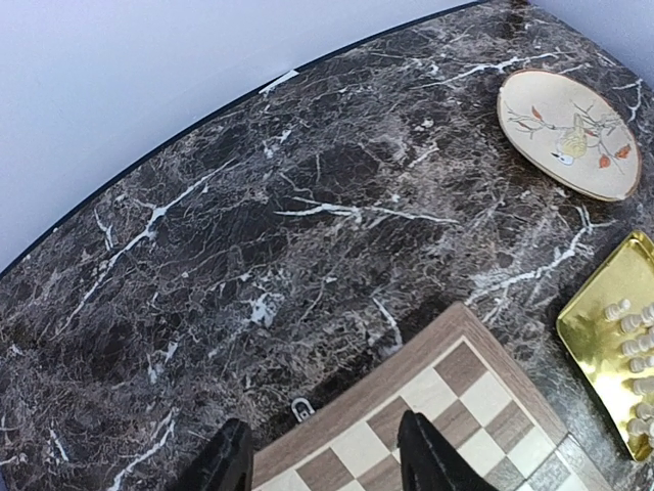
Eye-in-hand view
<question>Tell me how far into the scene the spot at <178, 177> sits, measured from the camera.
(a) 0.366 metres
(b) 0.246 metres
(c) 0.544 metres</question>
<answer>a</answer>
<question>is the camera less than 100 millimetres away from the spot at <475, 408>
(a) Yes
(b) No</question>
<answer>b</answer>
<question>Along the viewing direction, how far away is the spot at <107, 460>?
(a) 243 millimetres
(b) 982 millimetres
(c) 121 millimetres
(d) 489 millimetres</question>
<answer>a</answer>
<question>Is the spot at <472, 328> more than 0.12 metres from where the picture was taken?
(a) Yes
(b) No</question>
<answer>a</answer>
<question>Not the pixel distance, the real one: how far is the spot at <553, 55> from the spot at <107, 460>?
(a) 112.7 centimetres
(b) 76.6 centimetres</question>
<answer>b</answer>
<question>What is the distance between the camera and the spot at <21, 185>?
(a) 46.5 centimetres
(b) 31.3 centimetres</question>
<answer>b</answer>
